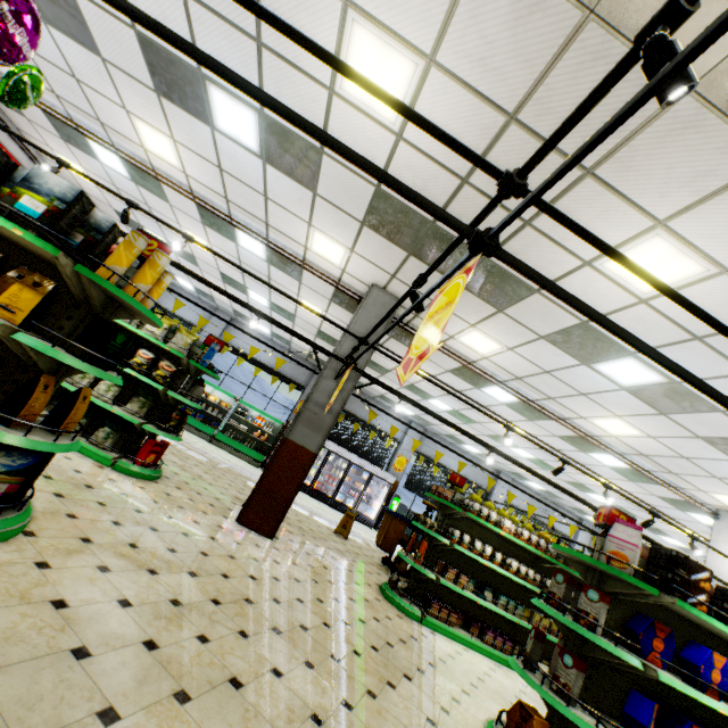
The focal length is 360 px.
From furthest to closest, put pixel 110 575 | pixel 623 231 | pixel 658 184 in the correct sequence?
pixel 623 231 > pixel 658 184 > pixel 110 575

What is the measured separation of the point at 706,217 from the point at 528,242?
5.38 feet

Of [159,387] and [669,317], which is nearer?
[669,317]

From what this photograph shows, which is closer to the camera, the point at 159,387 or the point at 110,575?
the point at 110,575

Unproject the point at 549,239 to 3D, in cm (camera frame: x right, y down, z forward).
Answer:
(222, -149, 434)

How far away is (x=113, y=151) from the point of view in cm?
714

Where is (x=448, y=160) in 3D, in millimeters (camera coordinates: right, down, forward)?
(946, -2266, 4062)

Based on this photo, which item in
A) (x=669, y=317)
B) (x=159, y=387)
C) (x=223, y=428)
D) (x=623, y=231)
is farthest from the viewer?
(x=223, y=428)

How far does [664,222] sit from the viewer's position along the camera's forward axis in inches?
139

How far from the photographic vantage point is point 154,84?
5.27 meters

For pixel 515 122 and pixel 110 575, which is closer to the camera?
pixel 110 575

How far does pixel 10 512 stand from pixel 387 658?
12.6ft

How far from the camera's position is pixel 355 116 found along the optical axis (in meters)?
4.13

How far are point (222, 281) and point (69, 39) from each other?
7.19 meters

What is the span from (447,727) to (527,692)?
10.3ft

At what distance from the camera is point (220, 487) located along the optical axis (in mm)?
7852

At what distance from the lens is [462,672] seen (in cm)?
481

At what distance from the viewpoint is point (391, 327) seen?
3.41 metres

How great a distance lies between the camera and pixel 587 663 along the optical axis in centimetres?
340

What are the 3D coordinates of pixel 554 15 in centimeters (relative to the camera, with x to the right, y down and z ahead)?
(137, -250, 261)

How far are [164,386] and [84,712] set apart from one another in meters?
4.68

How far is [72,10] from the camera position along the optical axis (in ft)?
15.7

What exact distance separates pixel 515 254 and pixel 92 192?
12.0 metres
